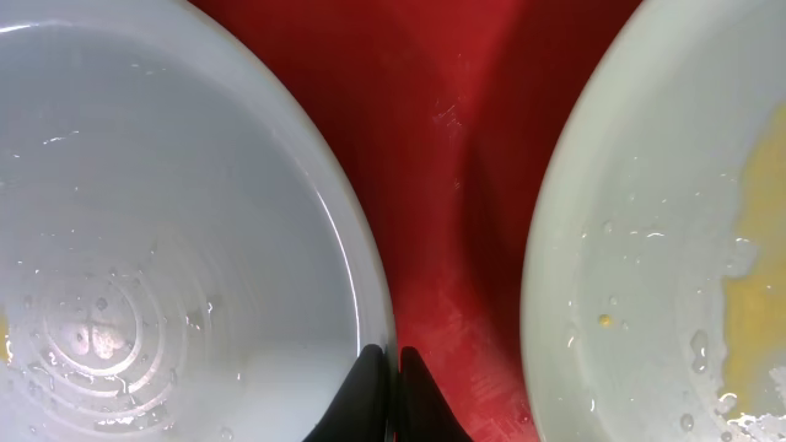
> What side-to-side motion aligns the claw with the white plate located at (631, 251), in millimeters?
Right by 57 mm
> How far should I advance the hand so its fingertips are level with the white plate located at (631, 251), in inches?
0.4 in
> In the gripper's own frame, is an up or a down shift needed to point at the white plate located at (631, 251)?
Up
